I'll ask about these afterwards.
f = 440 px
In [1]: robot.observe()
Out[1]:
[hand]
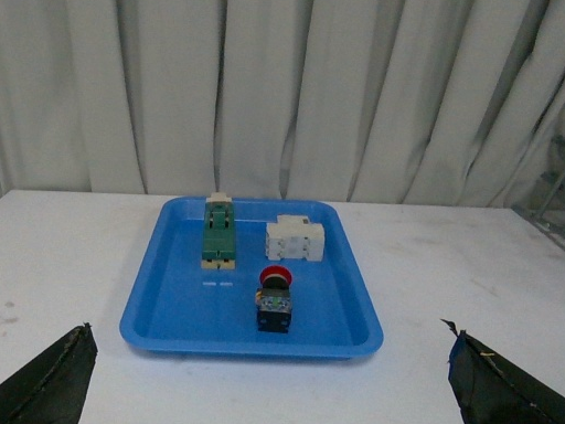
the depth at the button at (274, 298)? 46.9 centimetres.
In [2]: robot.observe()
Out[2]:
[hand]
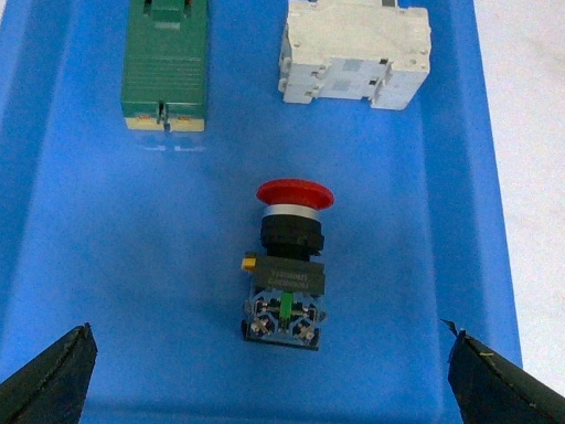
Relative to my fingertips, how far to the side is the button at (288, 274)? Right: 1.8 centimetres.
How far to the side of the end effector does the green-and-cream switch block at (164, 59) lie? Left: 4.1 centimetres.
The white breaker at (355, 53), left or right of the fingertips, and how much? Right: 5.7 centimetres.
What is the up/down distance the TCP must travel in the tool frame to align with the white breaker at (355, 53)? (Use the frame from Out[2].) Up: 3.8 centimetres.
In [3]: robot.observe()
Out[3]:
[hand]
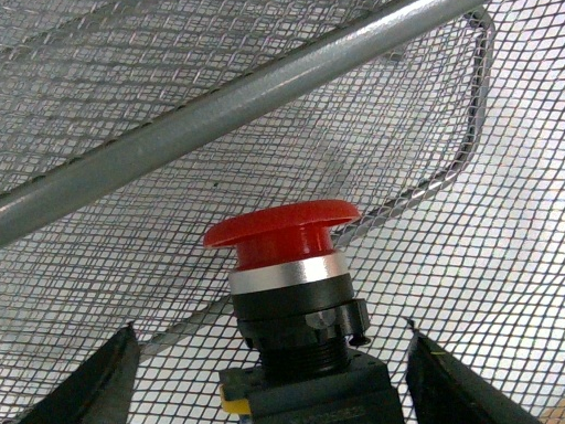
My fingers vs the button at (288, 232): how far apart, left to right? Right: 0.5 centimetres.
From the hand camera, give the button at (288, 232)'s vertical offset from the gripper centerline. Up: 2.0 centimetres.
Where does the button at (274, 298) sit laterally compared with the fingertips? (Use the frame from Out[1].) Right: 4.2 centimetres.
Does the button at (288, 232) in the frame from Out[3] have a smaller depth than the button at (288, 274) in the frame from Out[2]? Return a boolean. True
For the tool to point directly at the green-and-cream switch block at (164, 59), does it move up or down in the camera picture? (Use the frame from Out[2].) Up.
